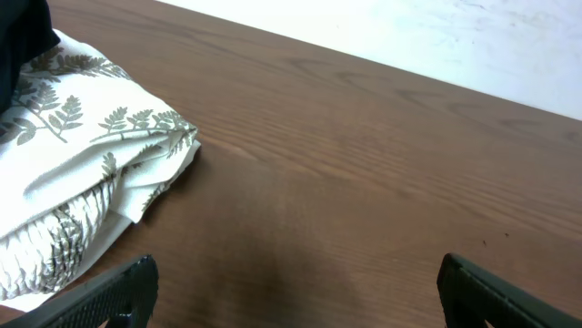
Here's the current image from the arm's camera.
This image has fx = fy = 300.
Cam-frame fingertip up/down to face the black garment at 29,37:
Up.
remaining stroke from the gripper tips to the black garment at 29,37:
0.100 meters.
the black garment at 29,37 sideways correction:
0.141 meters left.
